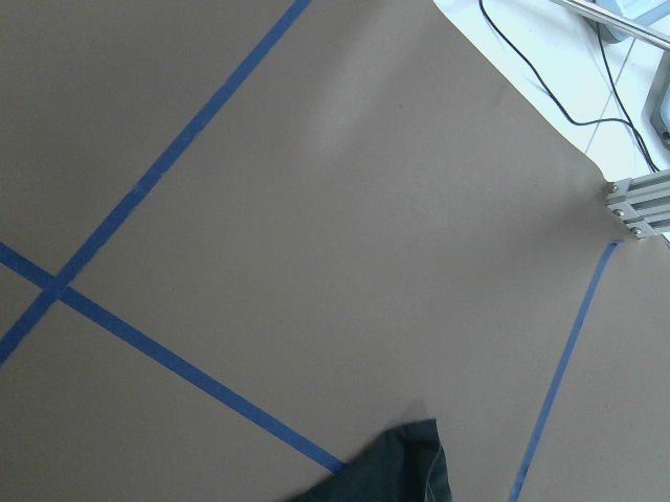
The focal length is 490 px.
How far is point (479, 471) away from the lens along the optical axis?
1.365 feet

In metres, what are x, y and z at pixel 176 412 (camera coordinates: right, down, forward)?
(-0.106, 0.106, 0.324)

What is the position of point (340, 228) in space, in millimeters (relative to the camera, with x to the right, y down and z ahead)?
(4, -21, 395)

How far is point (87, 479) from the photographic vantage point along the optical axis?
11.70 inches

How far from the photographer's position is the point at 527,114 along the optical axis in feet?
1.65

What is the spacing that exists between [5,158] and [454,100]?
0.37 m

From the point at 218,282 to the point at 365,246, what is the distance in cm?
12.5

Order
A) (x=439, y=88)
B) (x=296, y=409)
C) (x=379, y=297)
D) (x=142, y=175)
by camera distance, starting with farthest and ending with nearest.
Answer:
(x=439, y=88) > (x=379, y=297) > (x=296, y=409) > (x=142, y=175)

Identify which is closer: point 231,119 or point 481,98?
point 231,119

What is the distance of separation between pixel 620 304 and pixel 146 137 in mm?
496

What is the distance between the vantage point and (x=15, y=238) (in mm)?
299

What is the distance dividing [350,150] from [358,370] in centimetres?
18.2

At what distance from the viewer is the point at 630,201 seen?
1.674ft

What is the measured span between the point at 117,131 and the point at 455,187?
28.7cm

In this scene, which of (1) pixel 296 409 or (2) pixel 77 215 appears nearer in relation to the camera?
(2) pixel 77 215

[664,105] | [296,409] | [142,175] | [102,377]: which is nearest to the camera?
[102,377]

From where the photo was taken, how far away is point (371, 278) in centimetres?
40.0

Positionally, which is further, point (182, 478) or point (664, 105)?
point (664, 105)

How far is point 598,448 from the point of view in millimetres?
480

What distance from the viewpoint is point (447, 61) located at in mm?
469

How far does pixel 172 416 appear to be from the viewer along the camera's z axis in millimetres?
322

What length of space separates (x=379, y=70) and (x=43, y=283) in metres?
0.32

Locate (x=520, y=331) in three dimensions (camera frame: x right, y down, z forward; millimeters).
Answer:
(174, 73, 458)
